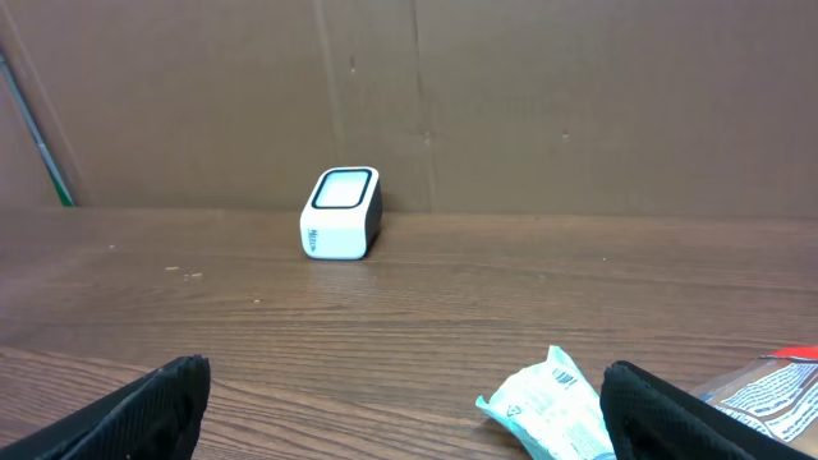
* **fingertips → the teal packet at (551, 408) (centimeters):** 21.1
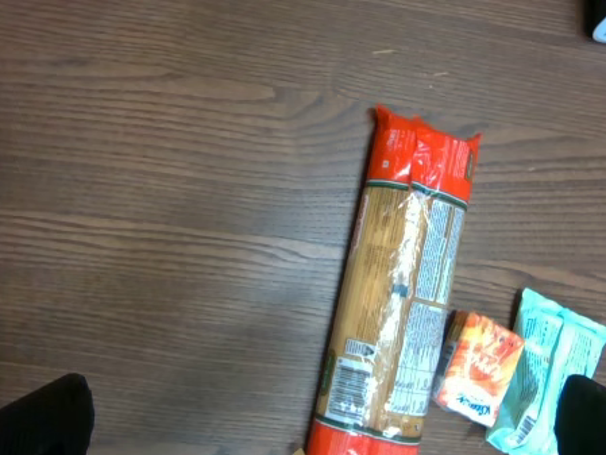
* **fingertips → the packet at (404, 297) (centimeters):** 23.3
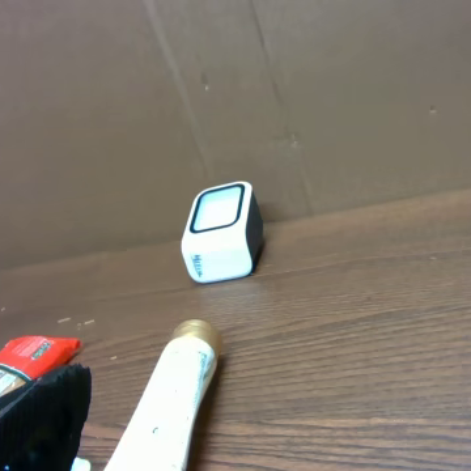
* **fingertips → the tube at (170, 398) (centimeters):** 26.4
